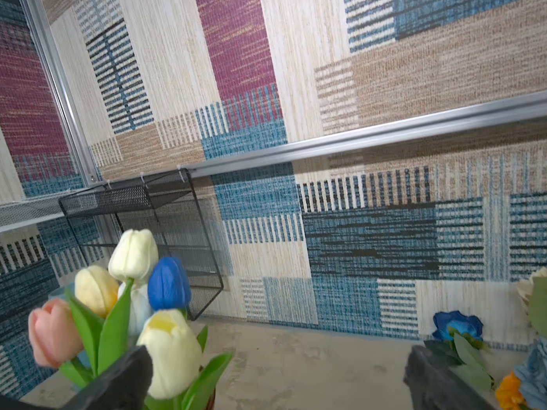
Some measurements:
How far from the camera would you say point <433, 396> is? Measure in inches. The depth is 3.0 inches.
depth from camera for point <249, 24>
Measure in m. Roughly 0.503 meters from the viewpoint.
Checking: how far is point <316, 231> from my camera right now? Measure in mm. Point <316, 231> sits about 572 millimeters away.
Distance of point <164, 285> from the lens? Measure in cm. 20.9 centimeters from the camera.
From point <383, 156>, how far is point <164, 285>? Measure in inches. Roughly 16.4 inches.
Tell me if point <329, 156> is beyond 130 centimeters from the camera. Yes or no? No.
